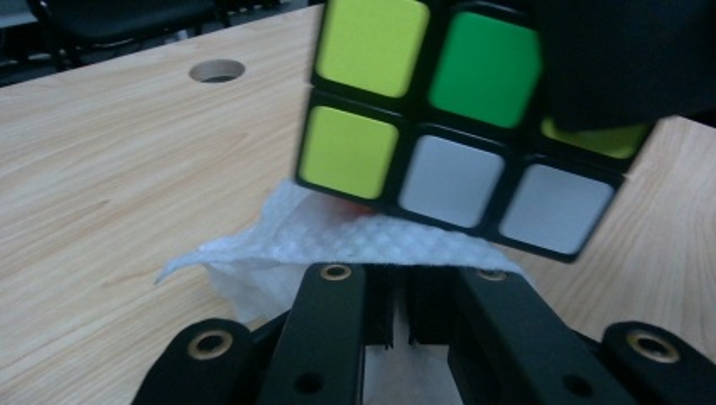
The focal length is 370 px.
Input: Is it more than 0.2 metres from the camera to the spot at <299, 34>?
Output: yes
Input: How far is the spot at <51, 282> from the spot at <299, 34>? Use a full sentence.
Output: The Euclidean distance from the spot at <51, 282> to the spot at <299, 34> measures 0.334 metres.
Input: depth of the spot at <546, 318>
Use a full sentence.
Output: The camera's distance to the spot at <546, 318> comes out to 0.069 metres.
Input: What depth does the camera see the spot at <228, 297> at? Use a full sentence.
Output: From where the picture was taken, the spot at <228, 297> is about 0.168 metres away.
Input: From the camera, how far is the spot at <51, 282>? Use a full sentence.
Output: The camera is separated from the spot at <51, 282> by 0.174 metres.
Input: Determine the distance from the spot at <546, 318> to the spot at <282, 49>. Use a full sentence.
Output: Going straight from the spot at <546, 318> to the spot at <282, 49> covers 0.373 metres.
